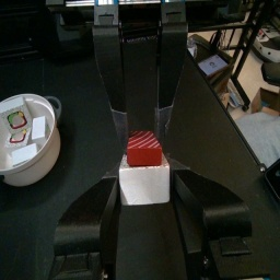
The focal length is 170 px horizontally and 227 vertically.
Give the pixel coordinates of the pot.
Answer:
(33,154)

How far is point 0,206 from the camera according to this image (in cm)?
27.5

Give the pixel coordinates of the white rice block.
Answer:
(142, 185)

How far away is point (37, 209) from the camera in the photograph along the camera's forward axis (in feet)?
0.91

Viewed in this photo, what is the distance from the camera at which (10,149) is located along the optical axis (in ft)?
0.98
